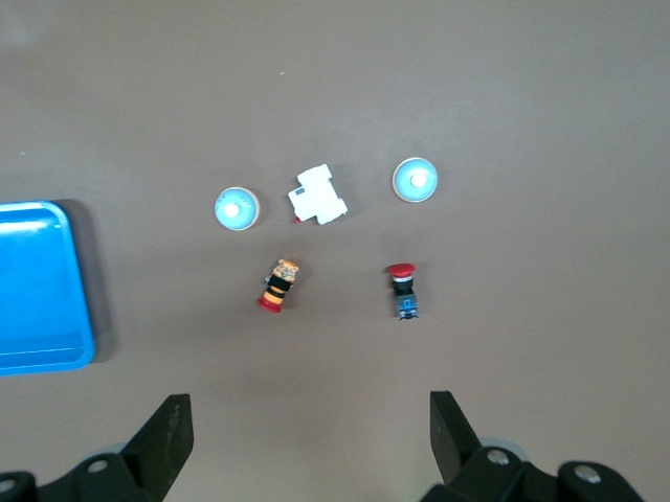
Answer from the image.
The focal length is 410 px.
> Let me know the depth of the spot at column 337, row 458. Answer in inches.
It's 26.8 inches away.
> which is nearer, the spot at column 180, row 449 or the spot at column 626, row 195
The spot at column 180, row 449.
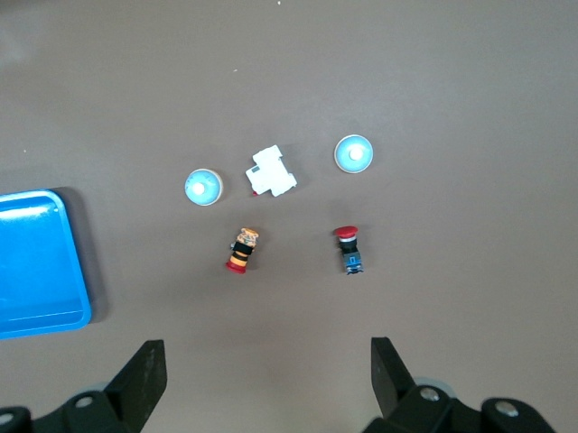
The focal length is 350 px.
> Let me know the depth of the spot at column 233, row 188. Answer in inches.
It's 24.3 inches away.
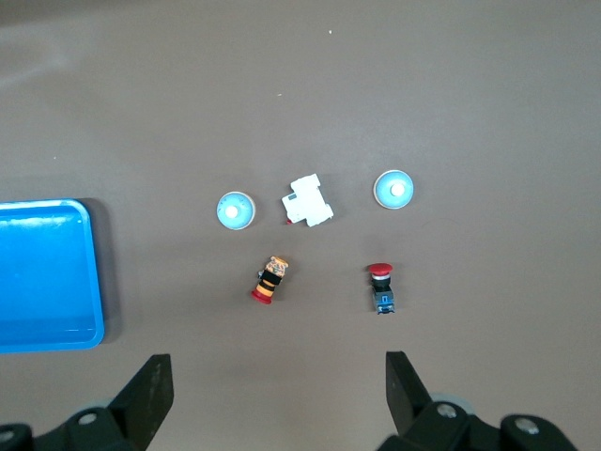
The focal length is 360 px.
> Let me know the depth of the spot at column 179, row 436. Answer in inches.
It's 26.7 inches away.
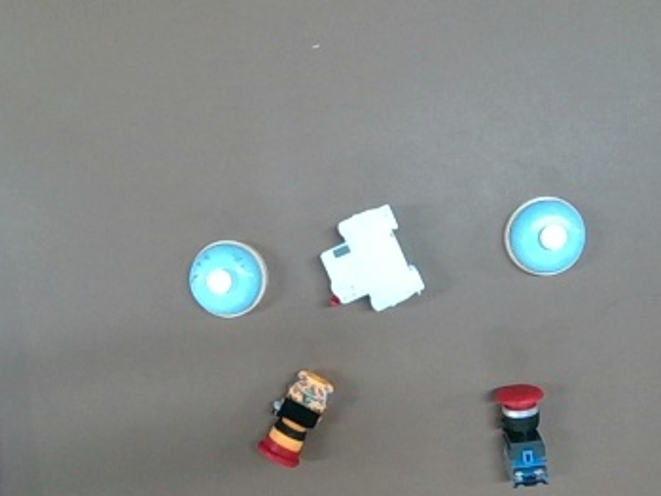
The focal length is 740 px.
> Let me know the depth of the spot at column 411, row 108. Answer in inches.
It's 24.0 inches away.
